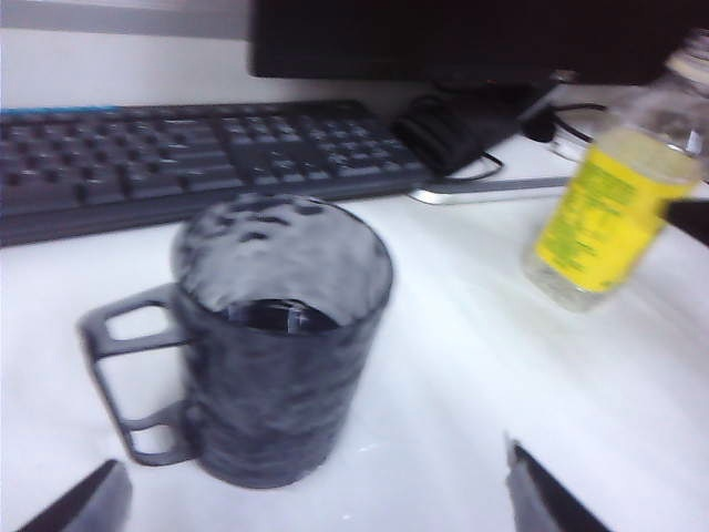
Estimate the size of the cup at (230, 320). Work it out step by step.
Real size ≈ 11.6 cm
Endpoints: (180, 461), (275, 195)
Apparent size = √((275 − 180)² + (461 − 195)²) = 282 px
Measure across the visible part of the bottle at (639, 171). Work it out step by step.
Real size ≈ 5.5 cm
Endpoints: (596, 137), (674, 199)
Apparent size = √((674 − 596)² + (199 − 137)²) = 100 px
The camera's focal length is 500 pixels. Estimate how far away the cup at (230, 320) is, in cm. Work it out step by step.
Depth = focal length × real size ÷ apparent size = 500 × 11.6 ÷ 282 = 20.6 cm
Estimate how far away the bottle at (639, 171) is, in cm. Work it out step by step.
Depth = focal length × real size ÷ apparent size = 500 × 5.5 ÷ 100 = 27.5 cm
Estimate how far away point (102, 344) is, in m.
0.153
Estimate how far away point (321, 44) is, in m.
0.338
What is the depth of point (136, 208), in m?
0.301
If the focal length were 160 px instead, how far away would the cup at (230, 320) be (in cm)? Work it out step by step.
Depth = focal length × real size ÷ apparent size = 160 × 11.6 ÷ 282 = 6.6 cm
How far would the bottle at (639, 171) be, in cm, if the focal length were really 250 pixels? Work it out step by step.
Depth = focal length × real size ÷ apparent size = 250 × 5.5 ÷ 100 = 13.8 cm
